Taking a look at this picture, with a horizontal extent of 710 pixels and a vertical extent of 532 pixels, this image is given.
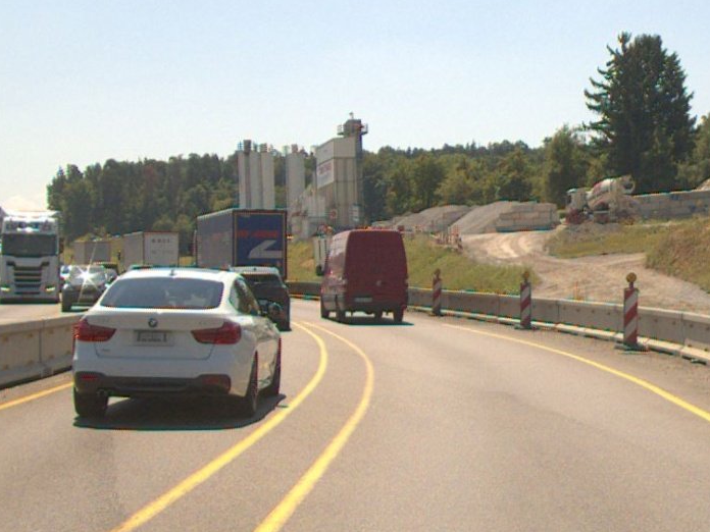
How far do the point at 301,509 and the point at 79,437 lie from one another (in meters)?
5.26

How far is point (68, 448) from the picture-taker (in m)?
14.2

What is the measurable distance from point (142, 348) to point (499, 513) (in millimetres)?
6427

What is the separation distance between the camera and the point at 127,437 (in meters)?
15.2

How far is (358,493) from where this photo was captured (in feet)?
37.0

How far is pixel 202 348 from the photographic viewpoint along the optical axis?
52.6 ft

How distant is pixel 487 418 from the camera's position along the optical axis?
55.7 feet

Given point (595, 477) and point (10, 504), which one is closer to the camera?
point (10, 504)

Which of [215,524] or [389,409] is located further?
[389,409]

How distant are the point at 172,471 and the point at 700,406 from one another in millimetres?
7859

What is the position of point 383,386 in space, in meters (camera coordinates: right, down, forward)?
(0.37, 1.51, 21.56)

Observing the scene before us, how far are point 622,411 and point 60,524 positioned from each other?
358 inches

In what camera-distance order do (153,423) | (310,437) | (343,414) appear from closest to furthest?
1. (310,437)
2. (153,423)
3. (343,414)

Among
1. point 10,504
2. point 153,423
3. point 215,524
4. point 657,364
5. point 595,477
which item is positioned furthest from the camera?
point 657,364

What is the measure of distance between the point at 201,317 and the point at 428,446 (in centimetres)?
287

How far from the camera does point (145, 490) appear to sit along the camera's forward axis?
11688mm

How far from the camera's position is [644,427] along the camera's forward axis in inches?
640

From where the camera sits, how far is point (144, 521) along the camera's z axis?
1029cm

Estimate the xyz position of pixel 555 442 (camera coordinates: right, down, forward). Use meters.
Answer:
(1.79, 1.52, 14.67)

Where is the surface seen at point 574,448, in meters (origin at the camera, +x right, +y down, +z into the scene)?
(1.89, 1.52, 14.18)

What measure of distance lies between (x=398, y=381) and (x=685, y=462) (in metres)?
9.74

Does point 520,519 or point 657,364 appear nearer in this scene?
point 520,519

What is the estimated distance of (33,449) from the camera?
14185mm
